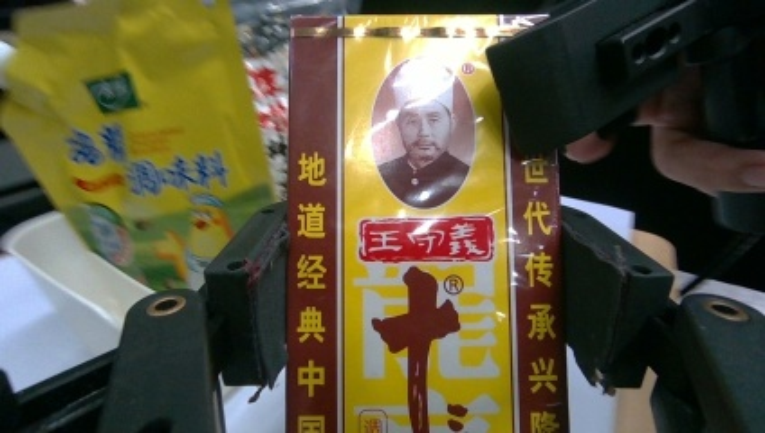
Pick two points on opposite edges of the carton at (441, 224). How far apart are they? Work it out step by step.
True size ≈ 5.3 cm
Opposite edges: (289, 224), (558, 224)
Size in the image = 558 − 289 = 269 px
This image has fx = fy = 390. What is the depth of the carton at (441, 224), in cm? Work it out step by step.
Depth = focal length × true size ÷ size in the image = 390 × 5.3 ÷ 269 = 7.7 cm
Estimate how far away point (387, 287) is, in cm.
7.6
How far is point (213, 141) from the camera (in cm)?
21.0
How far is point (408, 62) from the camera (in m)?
0.08
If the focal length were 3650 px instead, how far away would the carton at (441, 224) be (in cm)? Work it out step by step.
Depth = focal length × true size ÷ size in the image = 3650 × 5.3 ÷ 269 = 71.9 cm
